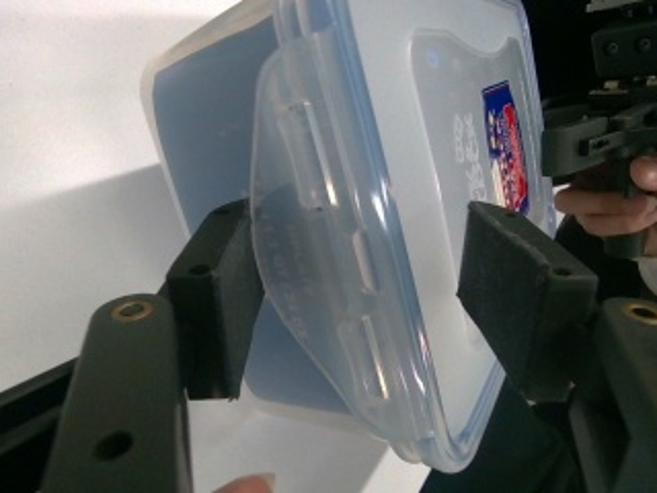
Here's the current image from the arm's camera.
What's the camera depth reading for the side latch located at (x=329, y=278)?
=> 3.9 inches
distance from camera to point (x=374, y=323)?
=> 3.9 inches
In this picture, how far from the camera is point (x=284, y=239)?
=> 4.0 inches
distance camera point (x=64, y=40)
=> 6.1 inches
What's the depth of point (x=319, y=150) in this frame?
=> 3.7 inches
